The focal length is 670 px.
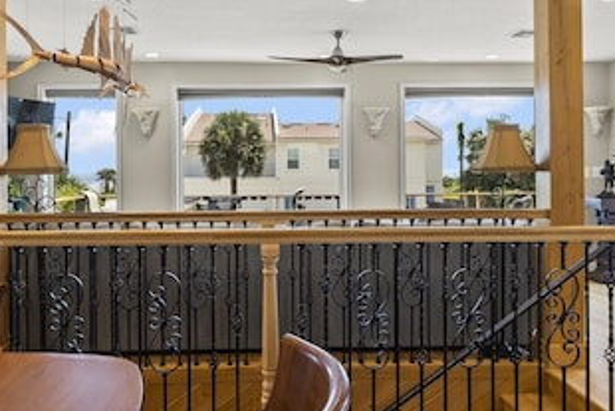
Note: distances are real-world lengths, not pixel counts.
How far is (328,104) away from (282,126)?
627mm

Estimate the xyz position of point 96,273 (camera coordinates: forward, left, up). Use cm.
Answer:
(384, 123, -39)

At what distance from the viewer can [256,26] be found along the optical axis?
602 centimetres

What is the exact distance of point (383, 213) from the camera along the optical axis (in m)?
5.12

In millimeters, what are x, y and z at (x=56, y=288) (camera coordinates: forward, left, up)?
(3805, 1453, -479)

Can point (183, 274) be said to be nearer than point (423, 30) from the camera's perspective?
Yes

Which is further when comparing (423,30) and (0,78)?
(423,30)

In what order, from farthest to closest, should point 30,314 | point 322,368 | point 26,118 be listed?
point 26,118, point 30,314, point 322,368

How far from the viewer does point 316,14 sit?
5.60m

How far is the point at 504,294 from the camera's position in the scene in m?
4.10

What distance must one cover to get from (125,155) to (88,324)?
13.7ft

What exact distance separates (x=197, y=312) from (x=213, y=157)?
359cm

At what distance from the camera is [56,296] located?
3.66 m

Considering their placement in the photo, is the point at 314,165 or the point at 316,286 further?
the point at 314,165

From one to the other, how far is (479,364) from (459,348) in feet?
0.70

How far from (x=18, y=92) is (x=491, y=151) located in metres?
5.75

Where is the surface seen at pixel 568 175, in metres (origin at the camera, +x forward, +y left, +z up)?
(4.43, -1.70, 0.20)

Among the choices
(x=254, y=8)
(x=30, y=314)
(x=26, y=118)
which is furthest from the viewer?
(x=26, y=118)

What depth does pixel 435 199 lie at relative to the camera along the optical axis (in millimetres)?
8374

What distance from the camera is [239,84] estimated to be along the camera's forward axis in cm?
799

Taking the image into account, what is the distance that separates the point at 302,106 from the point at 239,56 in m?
1.09

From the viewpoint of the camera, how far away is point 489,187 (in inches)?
331

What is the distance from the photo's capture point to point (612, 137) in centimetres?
812
